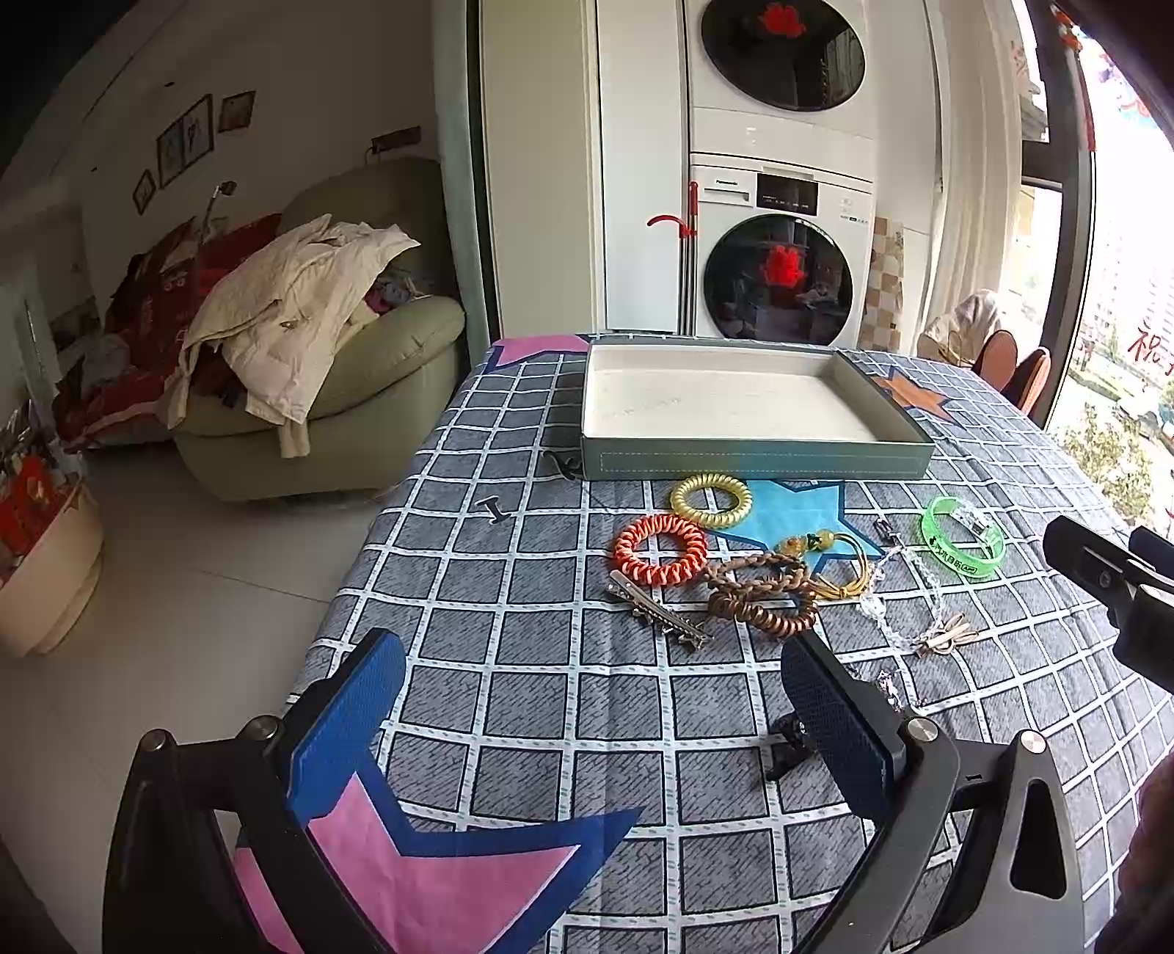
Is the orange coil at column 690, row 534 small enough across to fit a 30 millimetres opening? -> no
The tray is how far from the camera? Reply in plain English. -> The camera is separated from the tray by 403 millimetres.
